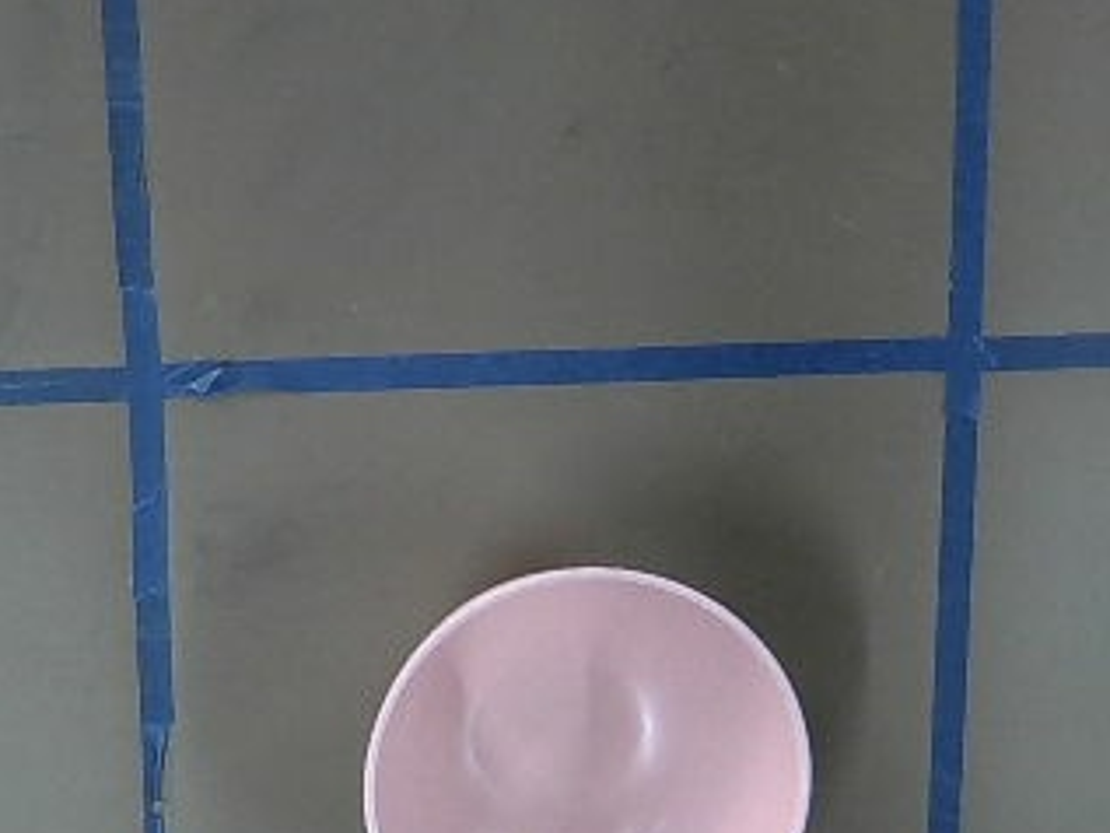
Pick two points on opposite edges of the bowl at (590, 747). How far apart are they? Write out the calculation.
True size: about 11.8 cm
Opposite edges: (365, 784), (807, 784)
Apparent size = 807 - 365 = 442 px
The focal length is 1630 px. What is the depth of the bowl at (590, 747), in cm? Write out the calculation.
Distance = focal length * true size / apparent size = 1630 * 11.8 / 442 = 43.5 cm
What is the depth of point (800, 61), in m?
0.450
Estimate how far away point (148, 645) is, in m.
0.475
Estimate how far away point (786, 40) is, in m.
0.449
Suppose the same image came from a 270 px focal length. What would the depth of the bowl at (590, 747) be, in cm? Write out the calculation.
Distance = focal length * true size / apparent size = 270 * 11.8 / 442 = 7.2 cm
